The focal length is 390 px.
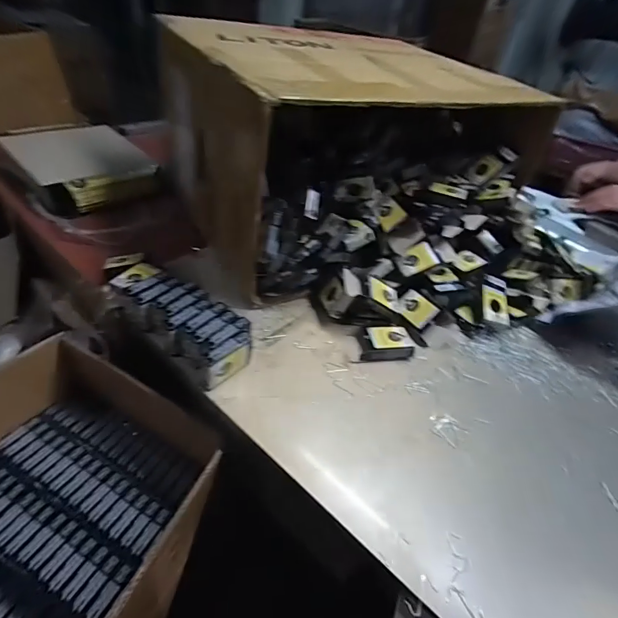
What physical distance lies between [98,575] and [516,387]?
2.010 feet

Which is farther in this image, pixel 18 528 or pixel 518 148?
pixel 518 148

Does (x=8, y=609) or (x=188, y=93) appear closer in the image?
(x=8, y=609)

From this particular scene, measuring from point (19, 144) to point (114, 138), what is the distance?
198 mm

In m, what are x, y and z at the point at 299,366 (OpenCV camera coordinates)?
(-0.013, 0.082, 0.556)

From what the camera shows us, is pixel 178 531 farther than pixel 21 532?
No

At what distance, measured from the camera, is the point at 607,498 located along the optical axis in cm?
46.2

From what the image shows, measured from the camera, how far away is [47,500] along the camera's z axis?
532 millimetres

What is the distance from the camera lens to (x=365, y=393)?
0.534 m

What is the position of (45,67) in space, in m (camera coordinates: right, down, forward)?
(-0.696, -0.639, 1.028)

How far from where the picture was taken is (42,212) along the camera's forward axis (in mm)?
751

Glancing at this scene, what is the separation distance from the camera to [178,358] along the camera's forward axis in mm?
536

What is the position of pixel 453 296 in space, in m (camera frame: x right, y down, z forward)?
(0.250, -0.021, 0.673)

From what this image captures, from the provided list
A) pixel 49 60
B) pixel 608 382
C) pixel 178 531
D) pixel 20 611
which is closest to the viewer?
pixel 178 531

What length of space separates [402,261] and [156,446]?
498mm

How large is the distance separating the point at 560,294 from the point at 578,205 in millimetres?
625

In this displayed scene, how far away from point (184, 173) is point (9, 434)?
542 mm

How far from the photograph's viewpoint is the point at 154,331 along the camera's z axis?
0.559m

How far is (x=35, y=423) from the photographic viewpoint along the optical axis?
1.992ft

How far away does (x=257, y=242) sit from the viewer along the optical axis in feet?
1.821

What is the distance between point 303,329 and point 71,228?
0.487m

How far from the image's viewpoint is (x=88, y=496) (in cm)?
54.0

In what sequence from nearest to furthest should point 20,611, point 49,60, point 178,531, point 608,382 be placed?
point 178,531, point 20,611, point 608,382, point 49,60
